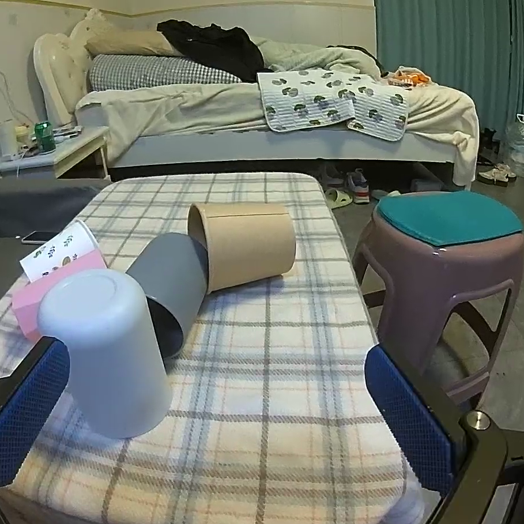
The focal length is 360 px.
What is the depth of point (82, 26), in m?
1.719
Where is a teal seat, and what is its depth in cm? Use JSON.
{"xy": [441, 219], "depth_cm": 53.4}
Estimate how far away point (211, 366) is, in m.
0.268
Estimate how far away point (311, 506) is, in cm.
15.8
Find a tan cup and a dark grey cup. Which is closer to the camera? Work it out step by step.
Tan cup: pixel (249, 240), depth ≈ 31.7 cm
Dark grey cup: pixel (172, 266), depth ≈ 28.4 cm
Compare the depths: 28.4 < 31.7
Closer: dark grey cup
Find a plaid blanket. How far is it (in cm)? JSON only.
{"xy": [275, 453], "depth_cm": 19.5}
